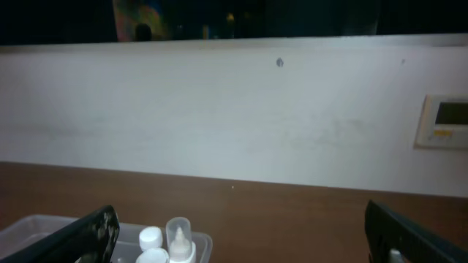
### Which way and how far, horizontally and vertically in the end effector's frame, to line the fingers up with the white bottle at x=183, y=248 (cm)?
6.2 centimeters to the left, 18.7 centimeters down

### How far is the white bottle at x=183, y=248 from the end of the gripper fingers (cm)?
23.9 centimeters

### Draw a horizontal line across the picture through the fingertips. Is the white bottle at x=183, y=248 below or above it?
below

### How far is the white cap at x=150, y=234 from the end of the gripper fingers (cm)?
27.6 centimeters

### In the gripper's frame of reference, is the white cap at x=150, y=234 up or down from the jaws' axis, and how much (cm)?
19.2 centimeters down

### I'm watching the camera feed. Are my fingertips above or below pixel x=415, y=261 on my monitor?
above

